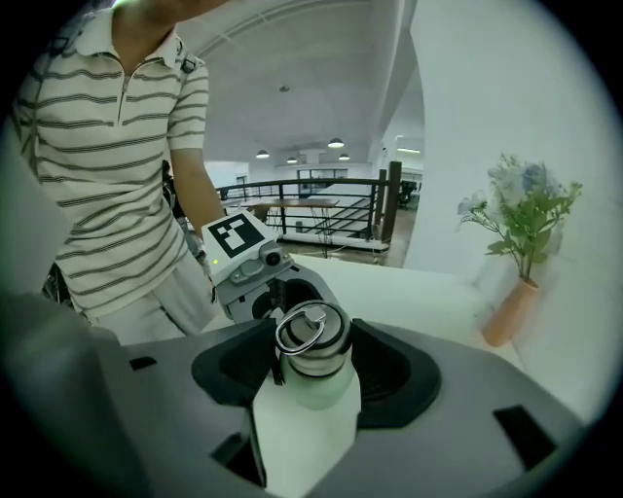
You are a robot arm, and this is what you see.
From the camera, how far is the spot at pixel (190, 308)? ~0.32 meters
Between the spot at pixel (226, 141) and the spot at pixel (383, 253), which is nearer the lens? the spot at pixel (383, 253)
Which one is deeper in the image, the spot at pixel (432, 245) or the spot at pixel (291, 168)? the spot at pixel (291, 168)
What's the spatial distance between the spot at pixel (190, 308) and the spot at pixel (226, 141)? ~4.88 meters
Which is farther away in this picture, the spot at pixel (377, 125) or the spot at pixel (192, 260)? the spot at pixel (377, 125)
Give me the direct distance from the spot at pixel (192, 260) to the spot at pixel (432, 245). ~0.94 meters
